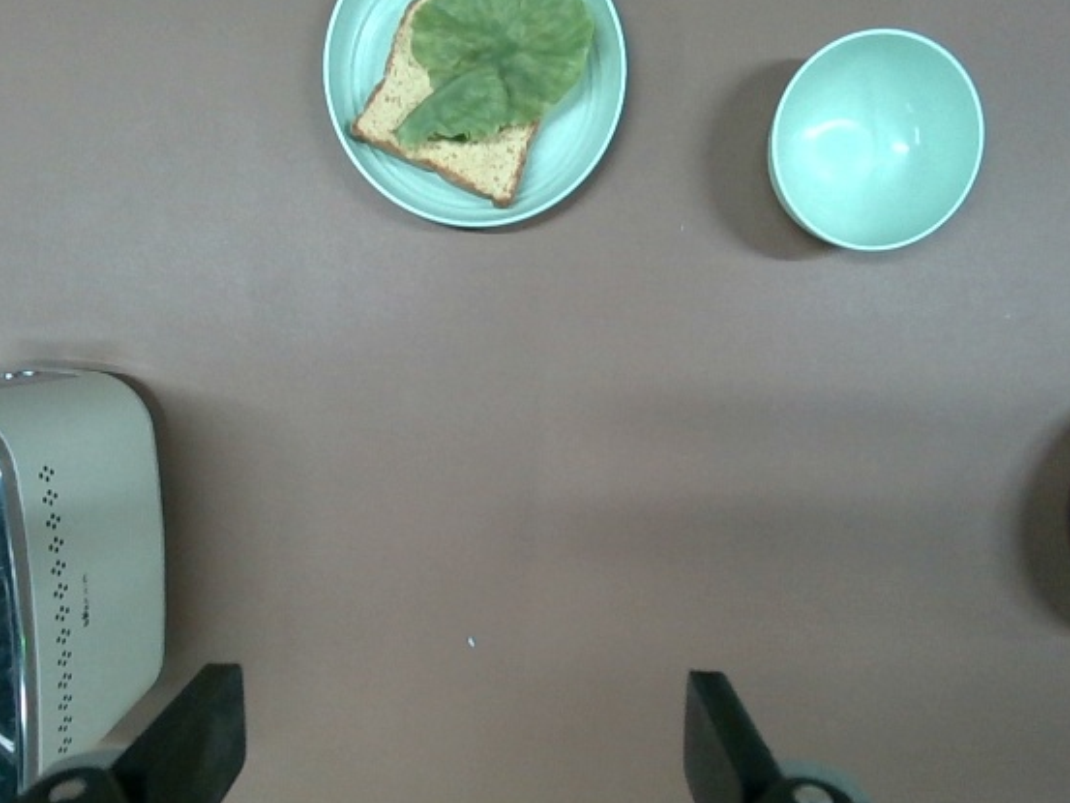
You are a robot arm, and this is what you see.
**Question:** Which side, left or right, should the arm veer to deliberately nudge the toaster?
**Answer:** left

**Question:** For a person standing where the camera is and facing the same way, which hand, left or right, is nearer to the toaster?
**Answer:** left

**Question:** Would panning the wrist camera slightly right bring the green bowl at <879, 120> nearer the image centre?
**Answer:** yes

